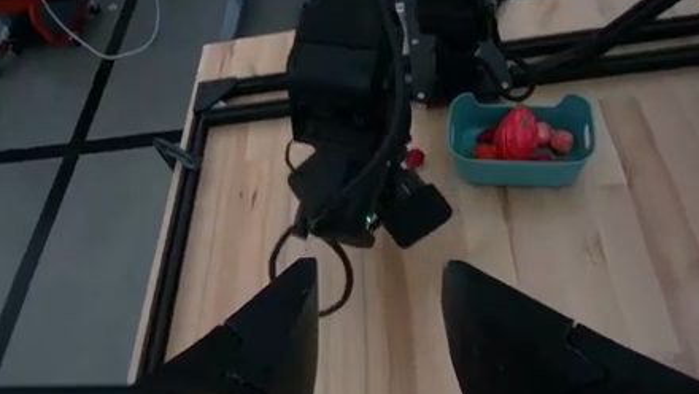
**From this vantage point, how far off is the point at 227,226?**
65 centimetres.

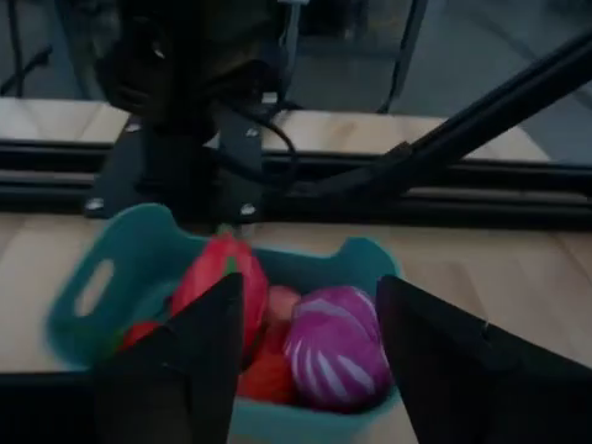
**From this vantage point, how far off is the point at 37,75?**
247 centimetres.

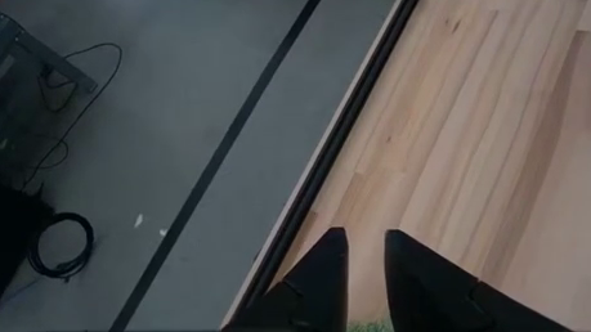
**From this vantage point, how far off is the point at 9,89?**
256 centimetres.

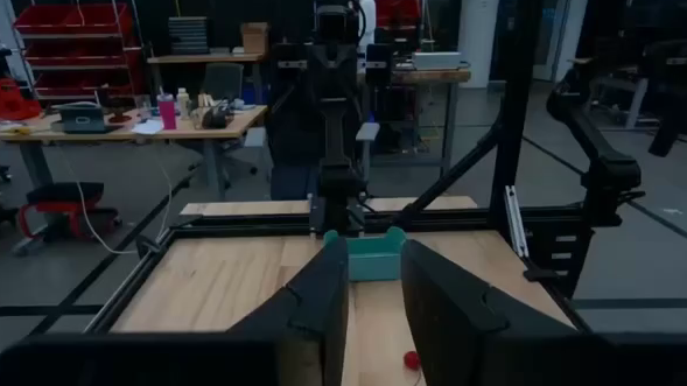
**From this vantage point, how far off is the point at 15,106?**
237 centimetres.

